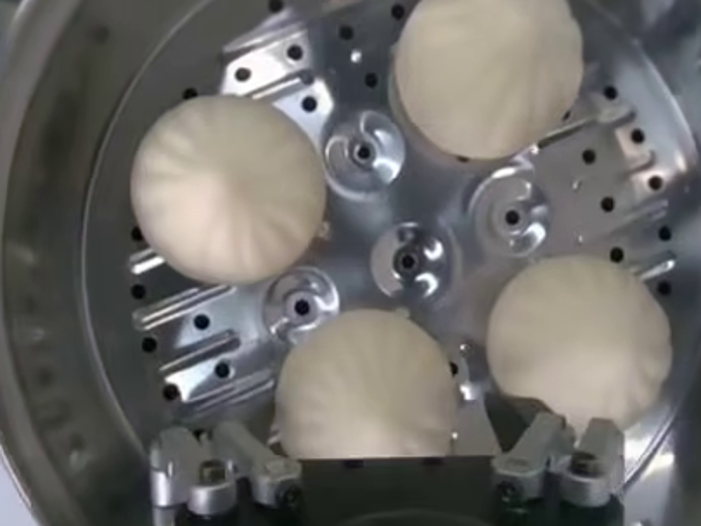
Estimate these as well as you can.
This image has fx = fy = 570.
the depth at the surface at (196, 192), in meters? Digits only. 0.207
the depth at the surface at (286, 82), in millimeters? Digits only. 255
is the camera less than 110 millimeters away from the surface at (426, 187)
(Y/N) N
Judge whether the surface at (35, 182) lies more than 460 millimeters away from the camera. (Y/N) N
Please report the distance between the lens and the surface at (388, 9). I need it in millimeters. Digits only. 257
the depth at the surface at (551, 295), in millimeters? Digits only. 225
